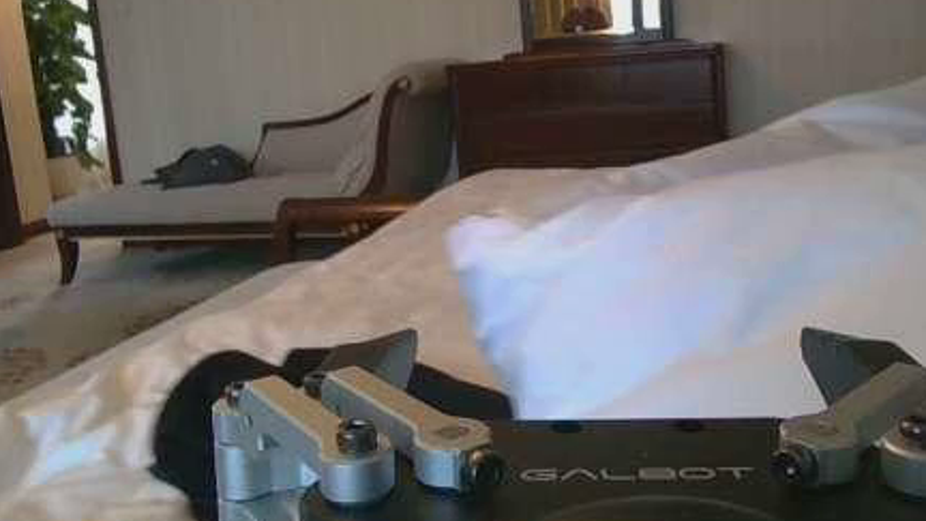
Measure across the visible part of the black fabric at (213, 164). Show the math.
True span ≈ 43.6 cm
Opposite edges: (154, 171), (248, 161)
Apparent span = √((248 − 154)² + (171 − 161)²) = 95 px
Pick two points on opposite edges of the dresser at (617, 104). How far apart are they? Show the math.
True span ≈ 107.9 cm
Opposite edges: (456, 116), (723, 97)
Apparent span = √((723 − 456)² + (116 − 97)²) = 268 px
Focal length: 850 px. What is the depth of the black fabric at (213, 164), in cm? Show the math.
Distance from the camera = focal length × true span ÷ apparent span = 850 × 43.6 ÷ 95 = 390.1 cm
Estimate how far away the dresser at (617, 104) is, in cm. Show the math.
Distance from the camera = focal length × true span ÷ apparent span = 850 × 107.9 ÷ 268 = 342.2 cm
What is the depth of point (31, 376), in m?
2.617
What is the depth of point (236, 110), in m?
4.141
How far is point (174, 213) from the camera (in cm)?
353.6
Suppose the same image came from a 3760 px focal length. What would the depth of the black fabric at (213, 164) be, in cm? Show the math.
Distance from the camera = focal length × true span ÷ apparent span = 3760 × 43.6 ÷ 95 = 1725.6 cm
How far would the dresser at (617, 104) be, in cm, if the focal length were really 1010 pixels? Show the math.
Distance from the camera = focal length × true span ÷ apparent span = 1010 × 107.9 ÷ 268 = 406.6 cm
